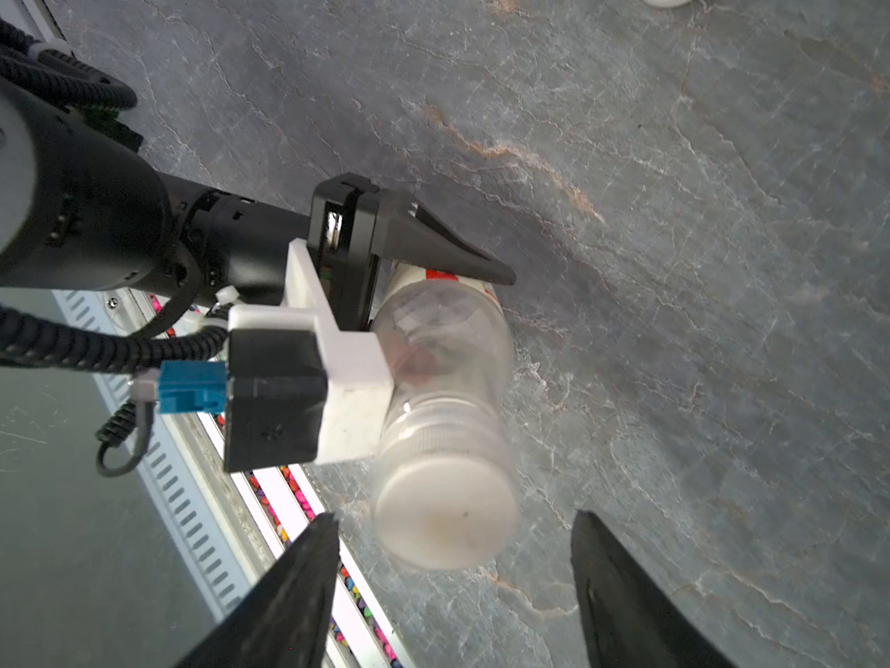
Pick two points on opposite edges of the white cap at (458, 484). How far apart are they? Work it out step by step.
Actual size ≈ 3.6 cm
Opposite edges: (377, 484), (516, 484)
Size in the image = 516 − 377 = 139 px
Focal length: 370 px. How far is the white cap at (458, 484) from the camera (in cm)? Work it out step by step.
Distance from the camera = focal length × actual size / size in the image = 370 × 3.6 / 139 = 9.6 cm
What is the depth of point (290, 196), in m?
0.33
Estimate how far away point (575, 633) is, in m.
0.27
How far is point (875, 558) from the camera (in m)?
0.24
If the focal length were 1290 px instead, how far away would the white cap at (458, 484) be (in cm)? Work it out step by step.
Distance from the camera = focal length × actual size / size in the image = 1290 × 3.6 / 139 = 33.4 cm
